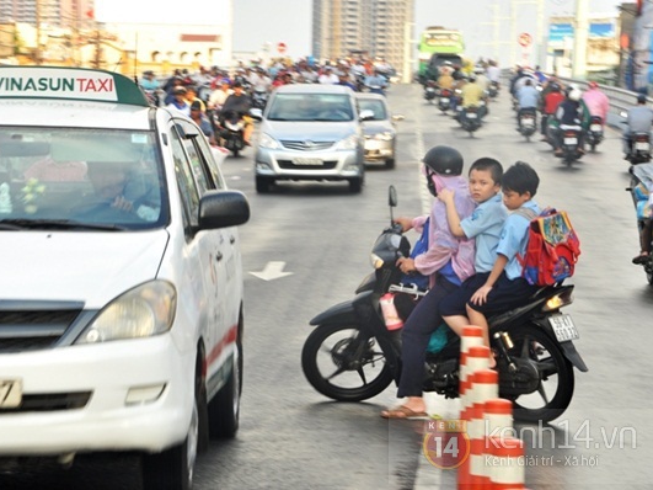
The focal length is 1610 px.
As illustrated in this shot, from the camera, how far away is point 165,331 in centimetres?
604

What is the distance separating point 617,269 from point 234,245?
1016 centimetres

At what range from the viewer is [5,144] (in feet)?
23.2

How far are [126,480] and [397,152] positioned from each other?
3398 centimetres

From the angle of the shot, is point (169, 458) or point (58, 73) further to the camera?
point (58, 73)

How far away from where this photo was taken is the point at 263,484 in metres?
7.09

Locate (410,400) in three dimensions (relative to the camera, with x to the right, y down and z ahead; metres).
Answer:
(0.45, 0.84, 8.68)

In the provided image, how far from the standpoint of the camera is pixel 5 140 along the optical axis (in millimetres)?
7068

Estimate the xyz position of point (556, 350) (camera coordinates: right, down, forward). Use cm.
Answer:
(124, 57, 872)

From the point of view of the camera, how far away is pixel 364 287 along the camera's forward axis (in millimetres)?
9205

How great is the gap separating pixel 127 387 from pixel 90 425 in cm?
19

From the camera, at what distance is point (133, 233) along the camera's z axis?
6467 millimetres

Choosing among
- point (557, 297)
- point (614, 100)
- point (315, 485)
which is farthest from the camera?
point (614, 100)

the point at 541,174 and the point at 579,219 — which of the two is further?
the point at 541,174

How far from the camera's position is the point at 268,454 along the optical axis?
778 centimetres

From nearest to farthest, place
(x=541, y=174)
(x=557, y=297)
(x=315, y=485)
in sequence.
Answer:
(x=315, y=485) < (x=557, y=297) < (x=541, y=174)

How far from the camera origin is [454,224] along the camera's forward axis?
8654mm

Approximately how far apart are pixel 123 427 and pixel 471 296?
319 cm

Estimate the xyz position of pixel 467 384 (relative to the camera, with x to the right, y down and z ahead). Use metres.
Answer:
(0.59, 0.58, 6.68)

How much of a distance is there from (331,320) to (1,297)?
3.61m

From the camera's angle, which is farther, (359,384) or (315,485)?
(359,384)

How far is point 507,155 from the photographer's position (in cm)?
3906

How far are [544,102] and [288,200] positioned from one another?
20099 mm
